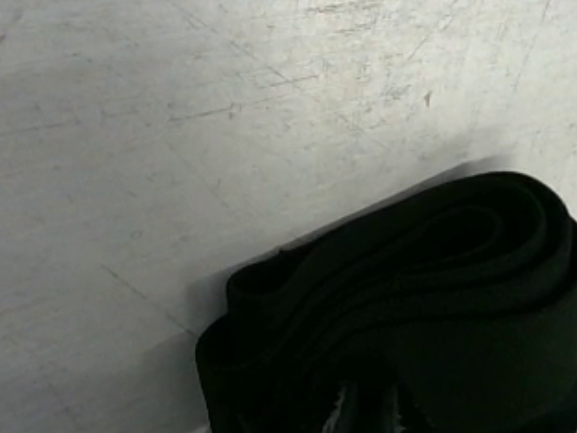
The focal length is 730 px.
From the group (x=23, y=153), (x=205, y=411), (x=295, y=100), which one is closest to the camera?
(x=23, y=153)

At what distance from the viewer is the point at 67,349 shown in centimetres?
12.0

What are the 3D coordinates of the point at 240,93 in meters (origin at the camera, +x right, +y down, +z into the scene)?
(-0.007, -0.019, 0.116)

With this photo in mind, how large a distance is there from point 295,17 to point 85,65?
3.3cm

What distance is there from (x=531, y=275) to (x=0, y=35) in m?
0.106

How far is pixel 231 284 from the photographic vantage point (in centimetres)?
13.1

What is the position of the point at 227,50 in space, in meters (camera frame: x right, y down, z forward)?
(-0.008, -0.024, 0.112)

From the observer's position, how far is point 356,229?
5.56 inches

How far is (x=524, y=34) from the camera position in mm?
146

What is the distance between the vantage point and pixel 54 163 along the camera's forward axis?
105 millimetres

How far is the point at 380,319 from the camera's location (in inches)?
5.64

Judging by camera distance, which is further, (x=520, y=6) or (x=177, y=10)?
(x=520, y=6)

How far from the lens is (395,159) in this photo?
0.142 meters

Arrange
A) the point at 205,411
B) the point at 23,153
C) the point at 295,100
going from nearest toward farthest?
the point at 23,153, the point at 295,100, the point at 205,411

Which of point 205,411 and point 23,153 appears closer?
point 23,153

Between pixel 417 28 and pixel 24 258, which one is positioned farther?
pixel 417 28

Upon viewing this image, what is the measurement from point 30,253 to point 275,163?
41 millimetres

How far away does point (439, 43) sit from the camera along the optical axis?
135 mm

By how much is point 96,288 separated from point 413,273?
0.061 meters

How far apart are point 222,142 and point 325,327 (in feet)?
0.140

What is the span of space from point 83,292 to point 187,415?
38 millimetres

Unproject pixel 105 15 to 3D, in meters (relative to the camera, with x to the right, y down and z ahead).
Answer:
(-0.023, -0.025, 0.100)

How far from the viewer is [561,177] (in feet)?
0.585
